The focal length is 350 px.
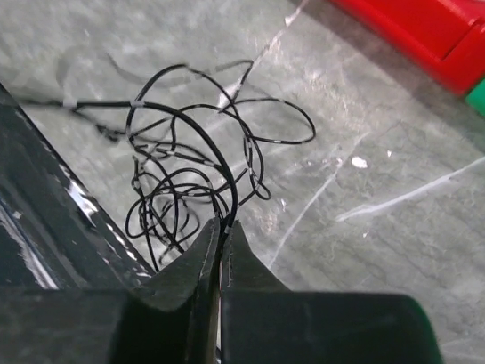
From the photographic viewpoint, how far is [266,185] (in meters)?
0.203

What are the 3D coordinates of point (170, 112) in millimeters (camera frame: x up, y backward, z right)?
(46, -228, -47)

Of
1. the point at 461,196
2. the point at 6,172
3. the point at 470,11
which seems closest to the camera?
the point at 470,11

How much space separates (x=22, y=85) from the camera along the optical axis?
27.6 centimetres

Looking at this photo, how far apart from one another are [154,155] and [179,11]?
0.096m

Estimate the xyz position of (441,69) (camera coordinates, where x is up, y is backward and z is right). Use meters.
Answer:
(0.048, -0.148, 0.084)

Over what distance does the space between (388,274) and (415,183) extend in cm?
4.8

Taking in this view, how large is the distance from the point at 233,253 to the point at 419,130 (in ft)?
0.420

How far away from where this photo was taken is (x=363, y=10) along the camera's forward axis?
0.528 ft

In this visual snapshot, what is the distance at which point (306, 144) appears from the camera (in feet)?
0.646

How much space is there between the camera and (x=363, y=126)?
7.38 inches

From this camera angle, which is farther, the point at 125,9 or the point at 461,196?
the point at 125,9

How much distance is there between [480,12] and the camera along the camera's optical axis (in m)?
0.132

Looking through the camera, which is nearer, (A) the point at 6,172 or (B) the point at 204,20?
(B) the point at 204,20

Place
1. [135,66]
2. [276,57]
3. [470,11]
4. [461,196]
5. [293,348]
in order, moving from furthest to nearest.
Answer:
[135,66] > [276,57] > [461,196] > [470,11] > [293,348]

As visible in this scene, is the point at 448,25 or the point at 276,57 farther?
the point at 276,57

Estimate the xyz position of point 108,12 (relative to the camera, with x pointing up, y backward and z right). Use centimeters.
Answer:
(12.2, -25.1, -9.7)

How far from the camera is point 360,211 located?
185mm

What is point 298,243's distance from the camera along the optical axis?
0.638ft

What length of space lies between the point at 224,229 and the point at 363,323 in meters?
0.102

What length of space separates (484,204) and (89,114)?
0.248 metres

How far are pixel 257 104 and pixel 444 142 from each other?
101 millimetres

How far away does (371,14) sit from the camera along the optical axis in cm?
15.9
